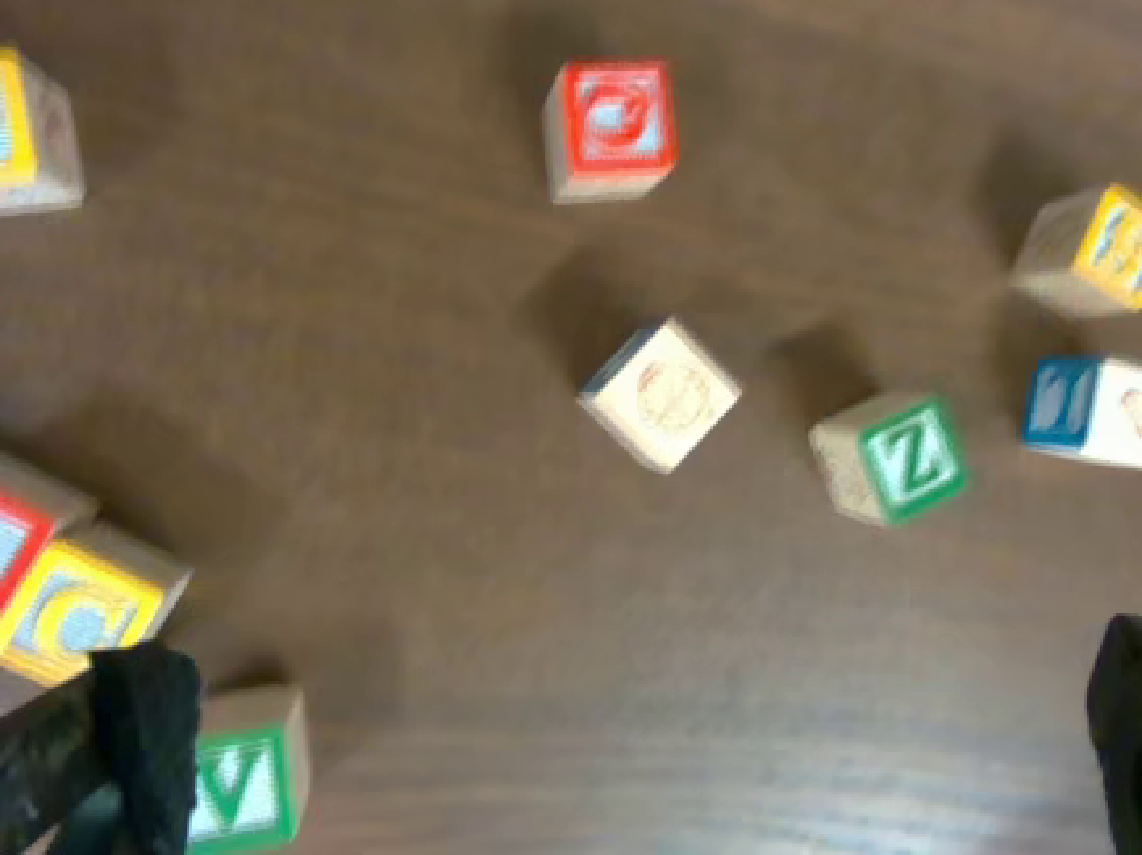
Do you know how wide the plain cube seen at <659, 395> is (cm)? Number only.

3.6

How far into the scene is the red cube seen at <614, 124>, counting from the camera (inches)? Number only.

9.4

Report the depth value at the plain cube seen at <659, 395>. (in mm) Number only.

239

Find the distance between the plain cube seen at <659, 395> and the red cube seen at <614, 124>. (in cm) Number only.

7.6

